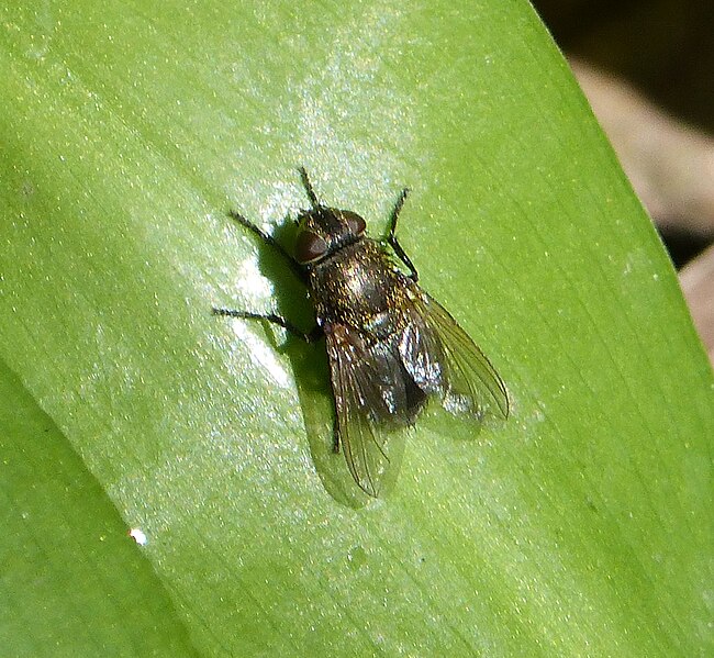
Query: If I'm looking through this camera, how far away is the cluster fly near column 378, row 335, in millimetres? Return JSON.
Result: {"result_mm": 47}
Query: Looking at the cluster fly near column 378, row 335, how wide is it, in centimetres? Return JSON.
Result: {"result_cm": 0.5}
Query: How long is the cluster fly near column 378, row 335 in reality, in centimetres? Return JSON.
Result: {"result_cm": 1.0}
